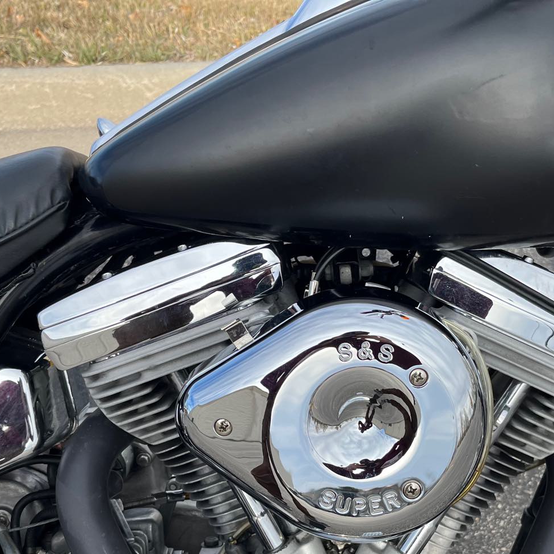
### Compute the depth of the round chrome engine cover located at (346, 418) in camera coordinates.
37.6 inches

### How far apart, point to point, are the round chrome engine cover located at (346, 418) and the motorcycle engine located at (336, 460)?
1.3 inches

### What distance is the motorcycle engine located at (336, 460) from the camera at?
37.4 inches

### If I drew a straight line from pixel (544, 388) to pixel (449, 155), how long would it be?
7.7 inches

### What's the spatial distance between pixel (465, 440) and pixel (231, 427)?
6.7 inches

### For this image, determine the depth of pixel (449, 155).
35.5 inches

### what is distance of pixel (544, 388) to the camera
38.6 inches

### Please verify whether the lens is less than 80 inches from pixel (465, 440).
Yes

